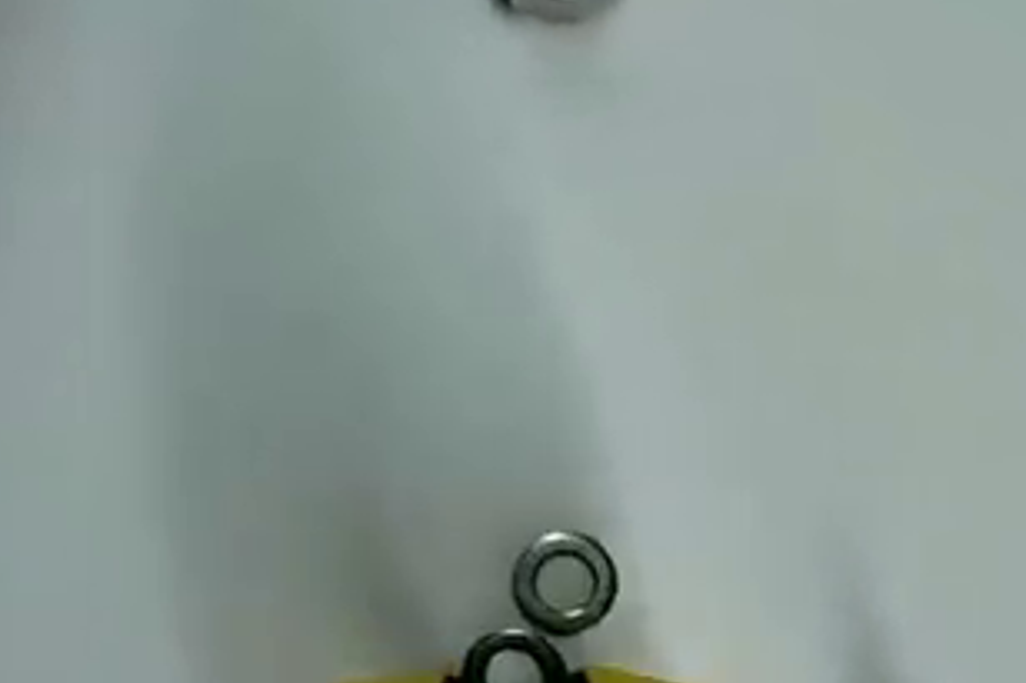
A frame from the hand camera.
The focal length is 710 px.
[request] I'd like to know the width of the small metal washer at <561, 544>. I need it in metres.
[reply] roughly 0.020 m
